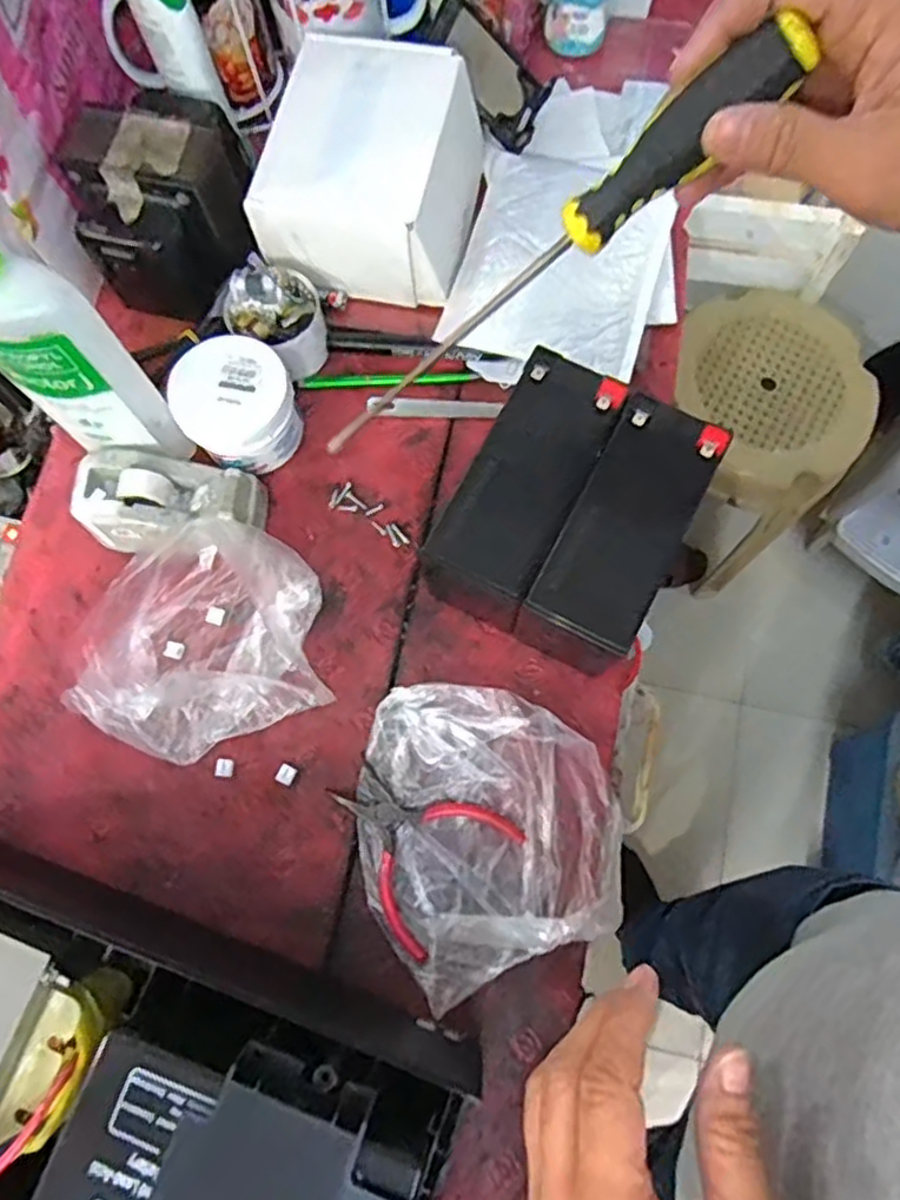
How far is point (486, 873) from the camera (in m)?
0.447
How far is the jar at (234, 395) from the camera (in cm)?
51.8
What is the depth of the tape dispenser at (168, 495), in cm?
50.7
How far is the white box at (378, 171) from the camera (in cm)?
54.4
